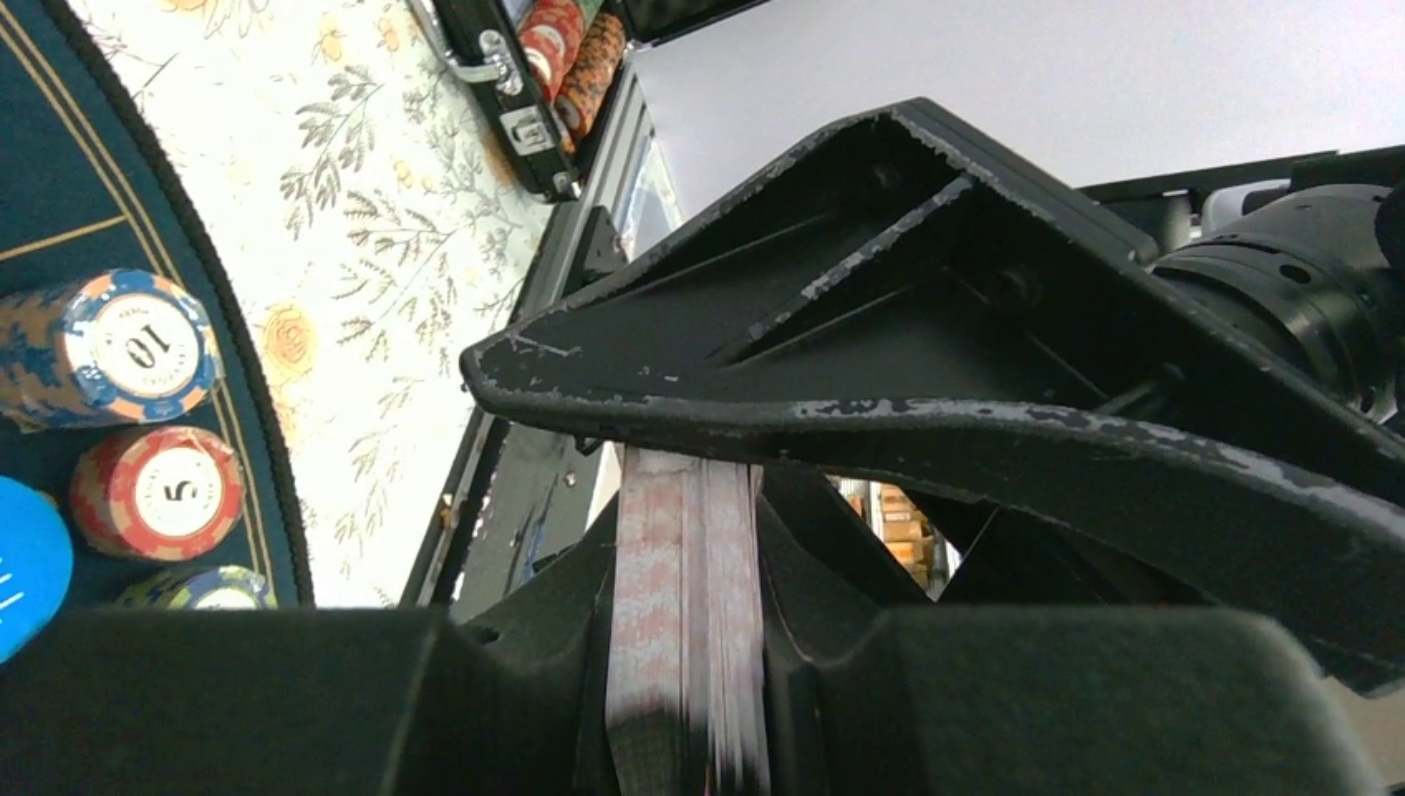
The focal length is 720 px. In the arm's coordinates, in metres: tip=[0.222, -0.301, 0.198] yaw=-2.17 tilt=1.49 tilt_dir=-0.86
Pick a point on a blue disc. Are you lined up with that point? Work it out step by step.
Blue disc: at (37, 548)
Spot straight below the gripper: (105, 544)
Offset right in the picture ≈ -0.011 m
Offset up in the picture ≈ -0.003 m
Picture right, in the arm's axes = (cos(yaw), sin(yaw)) = (cos(-2.17), sin(-2.17)) = (-0.564, -0.826)
Picture up, in the arm's axes = (-sin(yaw), cos(yaw)) = (0.826, -0.564)
Move = offset right × picture right + offset up × picture up = -0.011 × (-0.564, -0.826) + (-0.003) × (0.826, -0.564) = (0.004, 0.011) m
Target = tip + move = (0.222, -0.301) + (0.004, 0.011) = (0.226, -0.290) m
Distance to move = √(0.004² + 0.011²) = 0.012 m
Lined up (within 0.02 m)? 0.012 < 0.02, so yes
